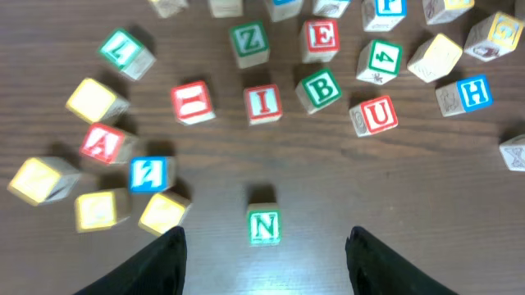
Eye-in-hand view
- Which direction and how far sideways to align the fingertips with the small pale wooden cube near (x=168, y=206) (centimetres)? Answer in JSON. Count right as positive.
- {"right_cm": -8}
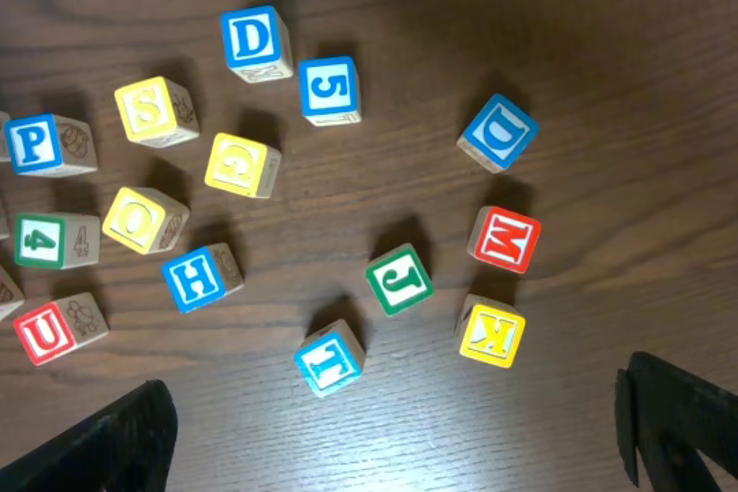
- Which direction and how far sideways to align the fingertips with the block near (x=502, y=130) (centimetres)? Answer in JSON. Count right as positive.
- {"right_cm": 6}
